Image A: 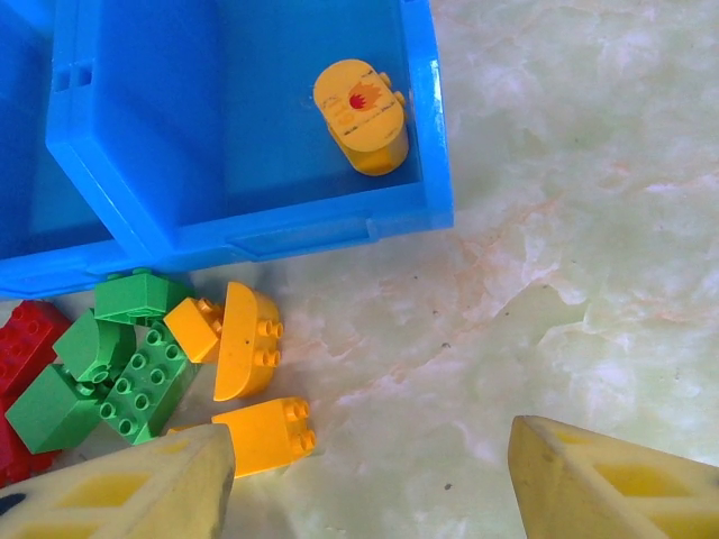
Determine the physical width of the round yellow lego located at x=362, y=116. Approximately 4.4 centimetres.
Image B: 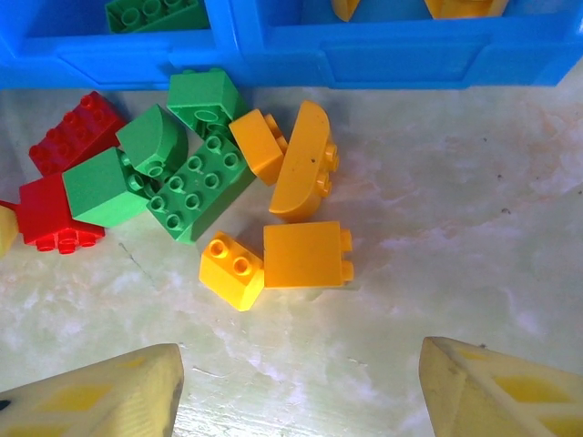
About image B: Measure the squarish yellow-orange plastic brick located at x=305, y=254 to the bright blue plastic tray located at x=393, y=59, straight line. Approximately 10.3 centimetres.
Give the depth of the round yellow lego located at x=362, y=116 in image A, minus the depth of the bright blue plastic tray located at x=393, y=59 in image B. 7.0 centimetres.
